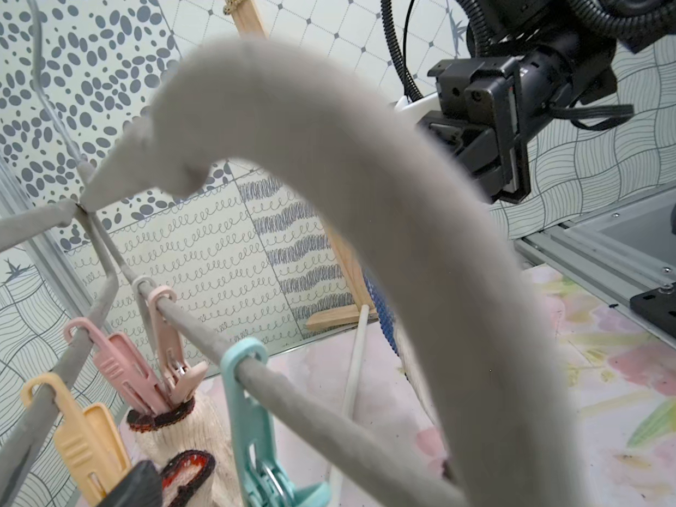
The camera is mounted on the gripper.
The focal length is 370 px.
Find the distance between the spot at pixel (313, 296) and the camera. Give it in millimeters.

646 millimeters

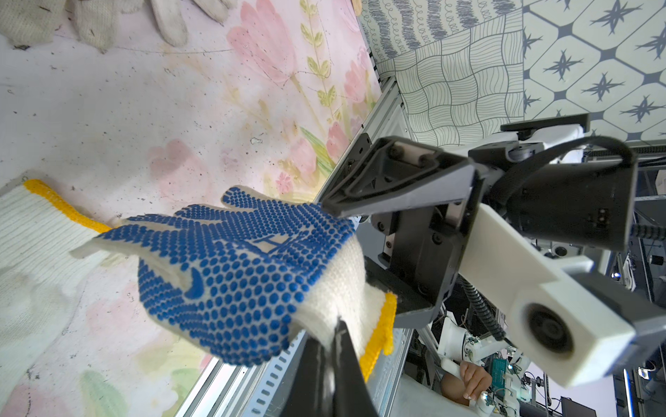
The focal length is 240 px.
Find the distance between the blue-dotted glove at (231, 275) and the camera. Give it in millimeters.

96 millimeters

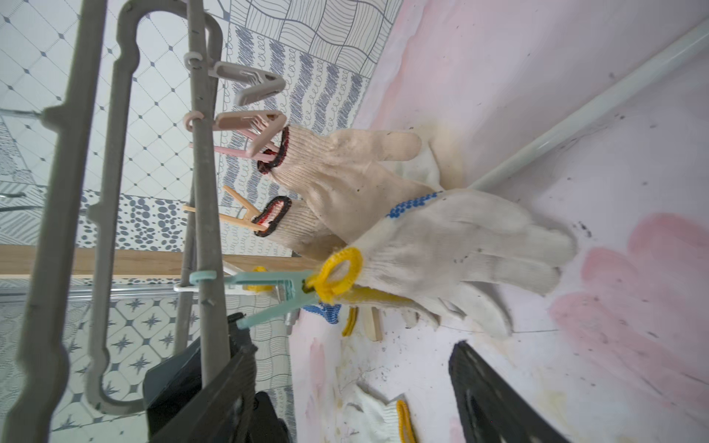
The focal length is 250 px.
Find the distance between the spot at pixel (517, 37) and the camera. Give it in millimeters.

242 millimeters

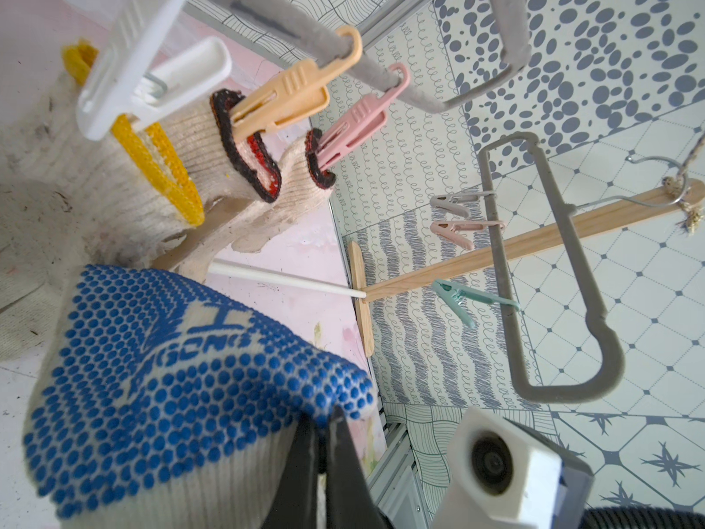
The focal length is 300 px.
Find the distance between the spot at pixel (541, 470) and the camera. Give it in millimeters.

121 millimeters

